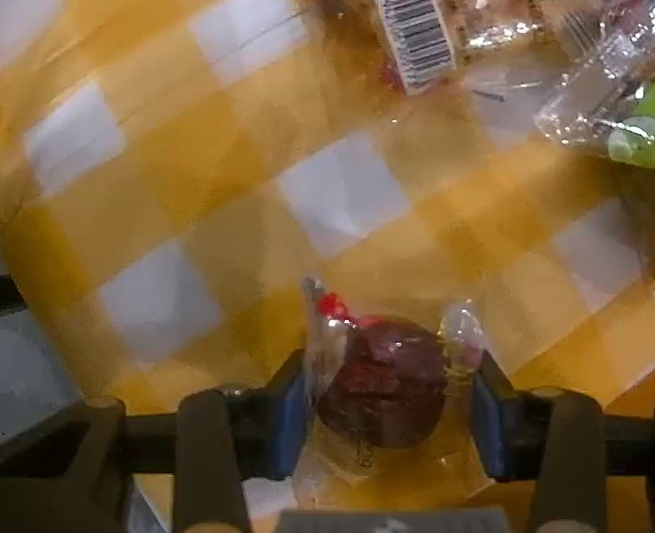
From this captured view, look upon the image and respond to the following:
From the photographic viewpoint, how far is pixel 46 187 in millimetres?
161

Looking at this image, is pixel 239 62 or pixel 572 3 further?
pixel 239 62

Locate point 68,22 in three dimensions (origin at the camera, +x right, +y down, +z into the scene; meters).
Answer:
(-0.081, -0.072, 0.160)

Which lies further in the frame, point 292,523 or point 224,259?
point 224,259

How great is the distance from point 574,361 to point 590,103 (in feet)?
0.254

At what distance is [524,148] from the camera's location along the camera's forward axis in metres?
0.162

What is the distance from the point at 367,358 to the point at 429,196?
0.188ft

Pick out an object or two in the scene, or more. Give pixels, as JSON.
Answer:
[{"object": "clear-wrapped dark red snack", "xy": [384, 391]}]

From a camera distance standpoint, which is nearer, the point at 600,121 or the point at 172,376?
the point at 600,121

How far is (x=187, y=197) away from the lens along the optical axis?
161mm

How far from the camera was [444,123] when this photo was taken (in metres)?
0.161

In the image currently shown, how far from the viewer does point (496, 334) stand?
0.163m

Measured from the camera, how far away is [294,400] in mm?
109

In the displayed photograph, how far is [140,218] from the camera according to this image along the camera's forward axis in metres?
0.161

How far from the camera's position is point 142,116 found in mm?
161

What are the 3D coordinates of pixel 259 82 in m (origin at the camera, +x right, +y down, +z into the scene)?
(-0.019, -0.050, 0.161)

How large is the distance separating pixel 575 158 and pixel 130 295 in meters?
0.132

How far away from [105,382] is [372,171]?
0.314ft
